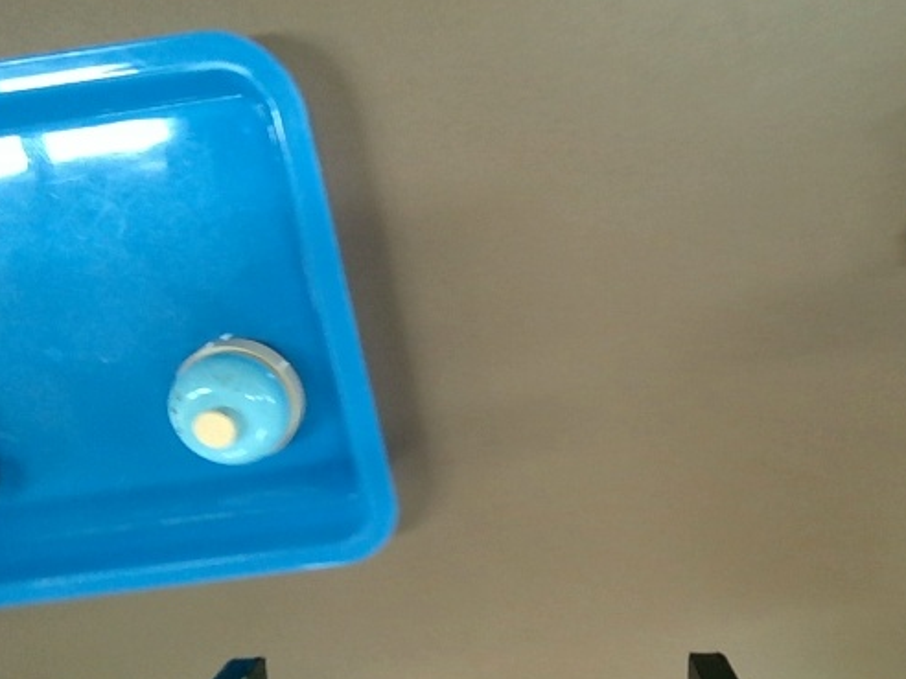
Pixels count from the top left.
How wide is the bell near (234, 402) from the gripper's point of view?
6cm
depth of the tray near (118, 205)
34cm
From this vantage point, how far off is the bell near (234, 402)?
34cm
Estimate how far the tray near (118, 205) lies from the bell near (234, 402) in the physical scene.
11cm
